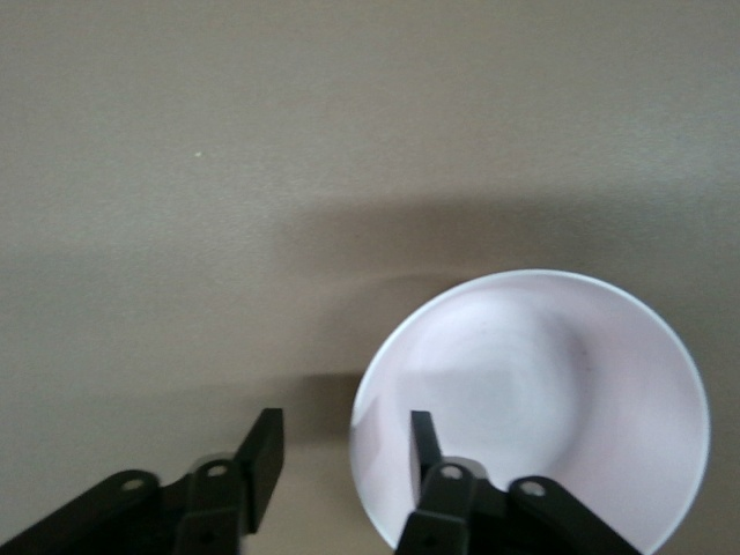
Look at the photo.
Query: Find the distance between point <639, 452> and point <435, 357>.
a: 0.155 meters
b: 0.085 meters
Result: b
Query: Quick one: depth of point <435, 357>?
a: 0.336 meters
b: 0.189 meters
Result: b
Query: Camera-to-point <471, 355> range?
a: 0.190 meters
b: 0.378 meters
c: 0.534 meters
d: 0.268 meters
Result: a
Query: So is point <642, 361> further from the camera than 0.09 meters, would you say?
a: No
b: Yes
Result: b
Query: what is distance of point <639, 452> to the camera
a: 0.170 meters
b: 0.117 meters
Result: a
